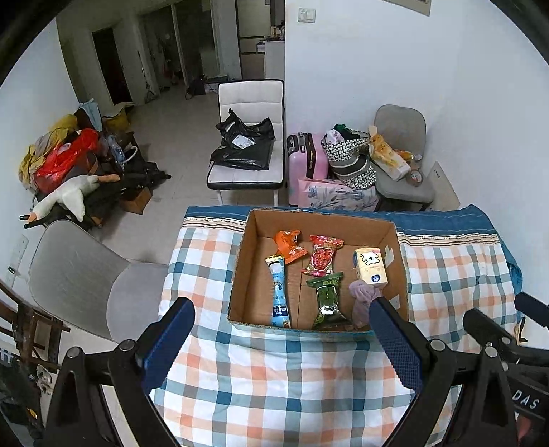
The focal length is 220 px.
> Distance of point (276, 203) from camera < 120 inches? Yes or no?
Yes.
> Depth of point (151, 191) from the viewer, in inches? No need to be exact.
~72 inches.
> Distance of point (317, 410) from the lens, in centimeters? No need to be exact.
~31 centimeters.
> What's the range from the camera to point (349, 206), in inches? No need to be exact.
~52 inches.
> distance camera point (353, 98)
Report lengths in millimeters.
~1138 millimeters.
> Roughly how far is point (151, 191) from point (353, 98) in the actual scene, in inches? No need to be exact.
~73 inches.
